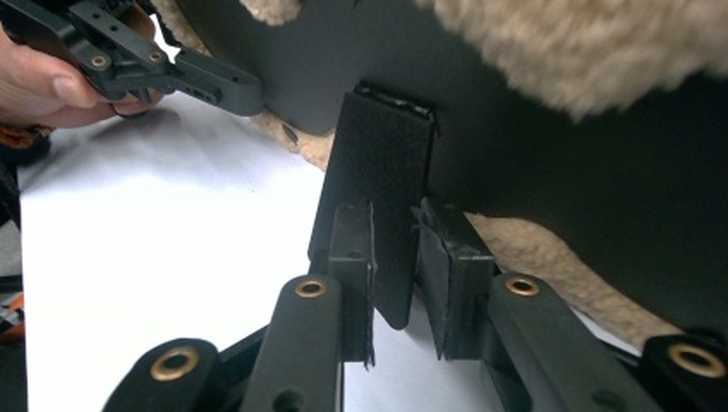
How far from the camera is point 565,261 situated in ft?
0.430

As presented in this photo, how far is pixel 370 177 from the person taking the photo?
0.412 feet

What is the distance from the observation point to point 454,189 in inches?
5.60

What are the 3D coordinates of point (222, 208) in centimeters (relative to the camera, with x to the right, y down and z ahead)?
(-7.4, 0.2, 19.6)

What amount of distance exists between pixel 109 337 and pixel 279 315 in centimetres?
14.5

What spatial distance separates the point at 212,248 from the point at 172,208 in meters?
0.043

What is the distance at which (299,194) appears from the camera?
19.1 centimetres

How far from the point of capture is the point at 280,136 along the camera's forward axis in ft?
0.709

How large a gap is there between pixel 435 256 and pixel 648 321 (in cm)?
7.6

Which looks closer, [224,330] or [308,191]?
[224,330]

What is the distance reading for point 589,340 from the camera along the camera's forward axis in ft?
0.188

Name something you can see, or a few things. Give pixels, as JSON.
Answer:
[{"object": "black backing", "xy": [558, 172]}]

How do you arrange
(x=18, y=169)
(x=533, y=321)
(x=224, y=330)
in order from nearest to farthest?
(x=533, y=321)
(x=224, y=330)
(x=18, y=169)

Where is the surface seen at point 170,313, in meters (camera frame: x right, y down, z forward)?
(-0.085, 0.048, 0.164)

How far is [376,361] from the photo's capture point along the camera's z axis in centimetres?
13.2

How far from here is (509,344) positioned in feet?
0.209

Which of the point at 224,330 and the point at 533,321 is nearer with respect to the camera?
the point at 533,321

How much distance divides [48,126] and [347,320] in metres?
0.282
